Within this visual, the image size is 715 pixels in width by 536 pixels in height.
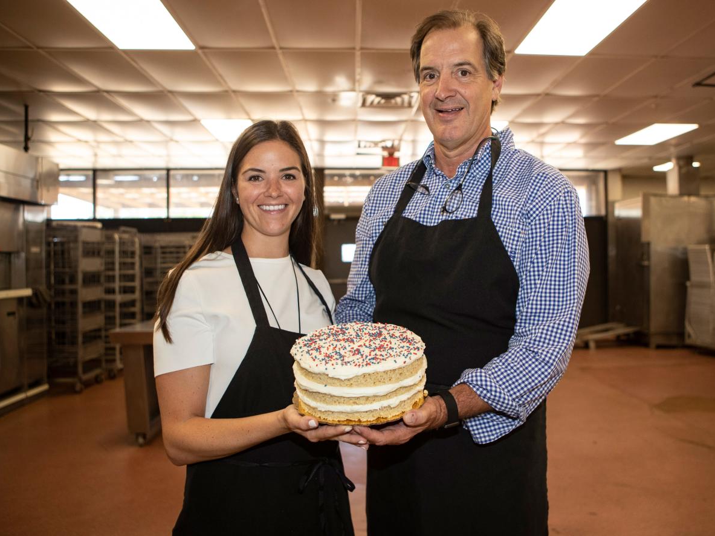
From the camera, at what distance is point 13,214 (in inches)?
216

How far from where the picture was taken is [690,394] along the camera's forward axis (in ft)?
18.5

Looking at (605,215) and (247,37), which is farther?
(605,215)

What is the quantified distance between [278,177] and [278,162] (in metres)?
0.05

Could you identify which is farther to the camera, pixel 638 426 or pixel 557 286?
pixel 638 426

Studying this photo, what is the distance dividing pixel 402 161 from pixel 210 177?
4003 millimetres

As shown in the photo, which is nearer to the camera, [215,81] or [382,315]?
[382,315]

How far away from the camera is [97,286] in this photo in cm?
665

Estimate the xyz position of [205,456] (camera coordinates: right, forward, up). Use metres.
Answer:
(-0.41, 1.33, -0.51)

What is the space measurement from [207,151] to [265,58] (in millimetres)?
4042

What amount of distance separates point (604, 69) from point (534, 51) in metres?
0.96

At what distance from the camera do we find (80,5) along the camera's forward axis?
3883 millimetres

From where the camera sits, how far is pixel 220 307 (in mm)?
1438

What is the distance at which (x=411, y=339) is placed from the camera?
1.34m

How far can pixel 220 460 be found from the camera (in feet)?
4.63

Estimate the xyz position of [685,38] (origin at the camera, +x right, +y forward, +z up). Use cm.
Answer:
(299, 445, 209)

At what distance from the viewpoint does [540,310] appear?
137 cm

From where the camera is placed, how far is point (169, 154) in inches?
347

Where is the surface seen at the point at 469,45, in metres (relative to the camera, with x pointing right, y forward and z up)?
(0.34, 1.50, 0.68)

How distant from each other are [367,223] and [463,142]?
45cm

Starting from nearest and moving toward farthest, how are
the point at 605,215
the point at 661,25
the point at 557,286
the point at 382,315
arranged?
the point at 557,286 → the point at 382,315 → the point at 661,25 → the point at 605,215

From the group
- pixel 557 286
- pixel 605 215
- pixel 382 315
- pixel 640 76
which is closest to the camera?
pixel 557 286

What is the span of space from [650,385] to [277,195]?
623 cm
